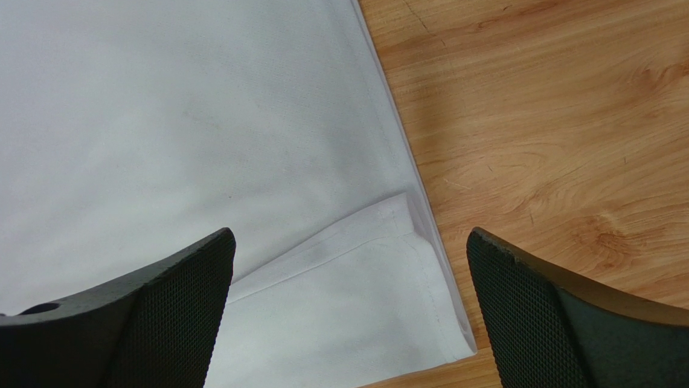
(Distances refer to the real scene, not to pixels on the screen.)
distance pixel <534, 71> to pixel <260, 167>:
0.16 m.
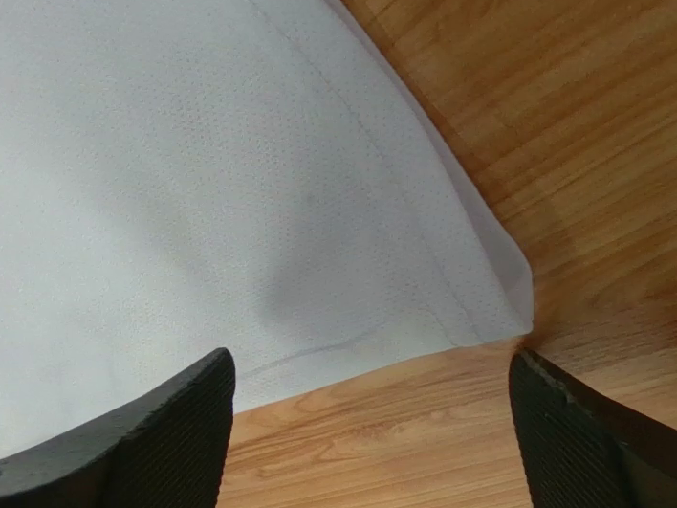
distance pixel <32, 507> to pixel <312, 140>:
0.09 m.
